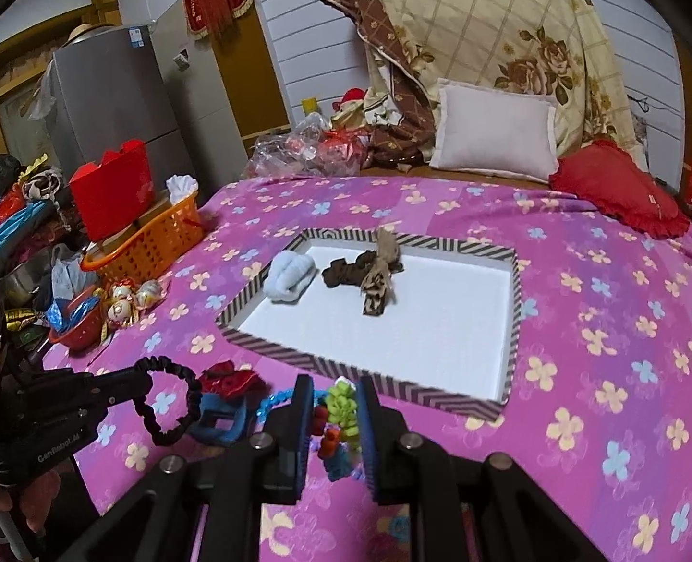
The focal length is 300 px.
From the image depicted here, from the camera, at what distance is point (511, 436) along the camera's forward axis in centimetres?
19.5

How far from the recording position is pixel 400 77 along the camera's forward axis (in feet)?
2.583

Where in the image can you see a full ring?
(171,398)

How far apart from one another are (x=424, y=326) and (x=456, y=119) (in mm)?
800

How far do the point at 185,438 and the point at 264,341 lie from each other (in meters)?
0.141

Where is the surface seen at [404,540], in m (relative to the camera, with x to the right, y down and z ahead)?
(0.046, 0.184, 0.147)

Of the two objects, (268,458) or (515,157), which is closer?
(268,458)

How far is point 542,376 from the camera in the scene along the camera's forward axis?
230 mm

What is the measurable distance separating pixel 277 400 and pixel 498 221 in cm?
44.7

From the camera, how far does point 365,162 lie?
3.012ft

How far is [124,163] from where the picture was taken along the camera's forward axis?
442 mm

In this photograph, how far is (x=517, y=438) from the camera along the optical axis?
191 millimetres

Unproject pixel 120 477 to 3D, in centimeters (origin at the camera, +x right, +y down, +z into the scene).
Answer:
(-25.5, 21.6, 20.0)

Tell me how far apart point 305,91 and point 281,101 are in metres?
0.133

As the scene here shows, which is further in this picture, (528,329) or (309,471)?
(528,329)

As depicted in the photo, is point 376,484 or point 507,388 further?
point 507,388

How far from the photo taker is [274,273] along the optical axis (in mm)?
378

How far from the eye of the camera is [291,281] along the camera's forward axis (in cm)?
37.8
